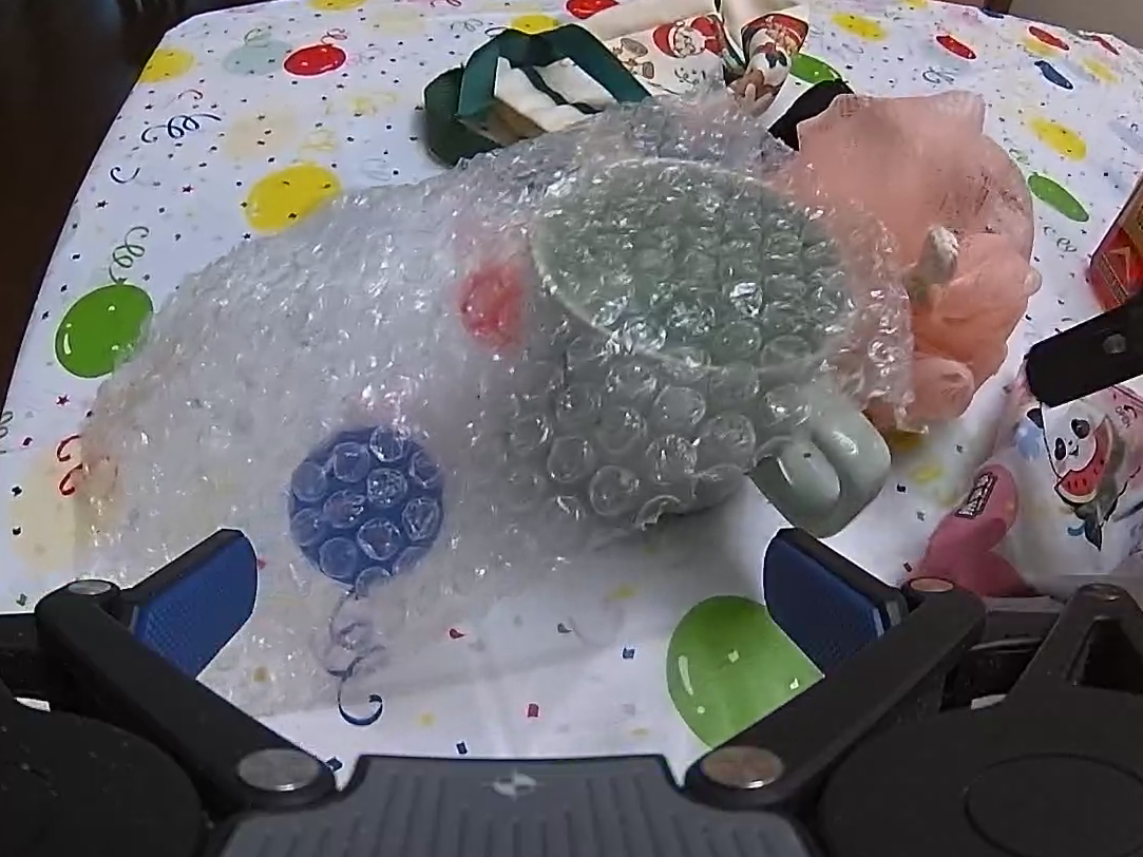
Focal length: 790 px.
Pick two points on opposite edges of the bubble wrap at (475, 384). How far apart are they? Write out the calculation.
True size ≈ 12.4 cm
Edge pixels: (372, 189), (569, 561)
Apparent size = √((569 − 372)² + (561 − 189)²) = 421 px
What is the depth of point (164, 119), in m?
0.379
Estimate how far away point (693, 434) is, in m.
0.173
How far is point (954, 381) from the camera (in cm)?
20.9
